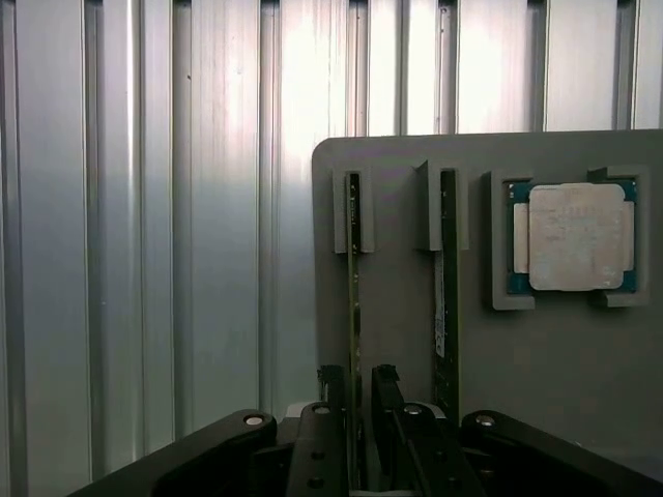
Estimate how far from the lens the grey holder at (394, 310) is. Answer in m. around 0.177 metres
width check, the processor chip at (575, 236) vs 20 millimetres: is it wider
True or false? true
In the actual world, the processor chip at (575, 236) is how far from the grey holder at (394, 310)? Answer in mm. around 79 millimetres
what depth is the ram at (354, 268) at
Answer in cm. around 16.3 centimetres
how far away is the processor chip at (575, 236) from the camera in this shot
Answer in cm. around 16.2 centimetres
